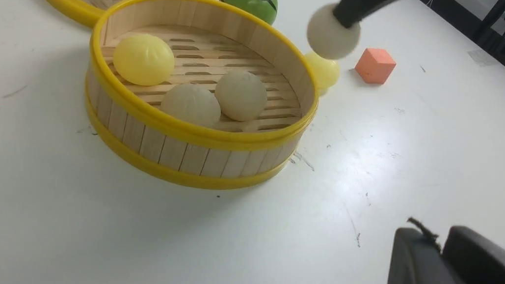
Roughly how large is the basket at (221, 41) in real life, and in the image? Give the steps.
Actual span: about 19.6 cm
Opposite edges: (89, 64), (310, 121)
Span in the image = sqrt((310 - 89)^2 + (121 - 64)^2) = 228 px
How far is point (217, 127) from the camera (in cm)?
40.9
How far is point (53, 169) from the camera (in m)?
0.356
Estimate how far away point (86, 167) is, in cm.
36.8
